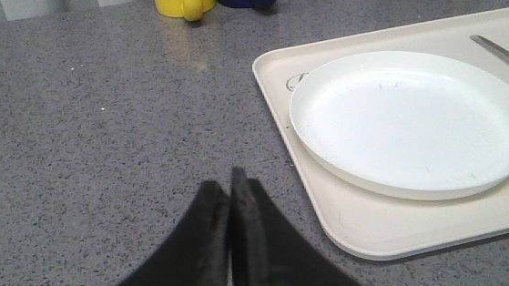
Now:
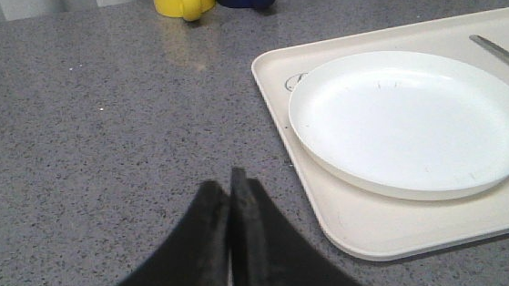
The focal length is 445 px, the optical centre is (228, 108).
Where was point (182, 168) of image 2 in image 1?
[183, 167]
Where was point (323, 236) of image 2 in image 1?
[324, 235]
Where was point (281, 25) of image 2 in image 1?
[282, 24]
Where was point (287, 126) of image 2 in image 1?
[288, 125]
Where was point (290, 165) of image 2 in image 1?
[291, 164]
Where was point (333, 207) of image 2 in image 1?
[334, 206]
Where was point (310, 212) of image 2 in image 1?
[312, 212]
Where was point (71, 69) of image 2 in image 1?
[72, 69]
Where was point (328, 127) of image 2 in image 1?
[329, 127]
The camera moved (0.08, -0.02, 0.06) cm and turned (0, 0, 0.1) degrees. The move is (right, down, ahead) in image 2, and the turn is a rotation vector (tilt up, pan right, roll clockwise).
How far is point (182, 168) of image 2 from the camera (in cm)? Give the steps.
In image 1: (183, 167)
Lens distortion: small
With the camera's turn undone = (183, 167) rotated by (0, 0, -0.1) degrees = (183, 167)
Shift in x = 183 - 182 = 1 px, too small to triangulate
Depth by eye ~ 36.4 cm
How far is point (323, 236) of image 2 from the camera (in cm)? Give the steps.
In image 1: (324, 235)
Lens distortion: small
With the camera's turn undone = (324, 235) rotated by (0, 0, -0.1) degrees = (324, 235)
Shift in x = 324 - 323 = 1 px, too small to triangulate
Depth by eye ~ 29.7 cm
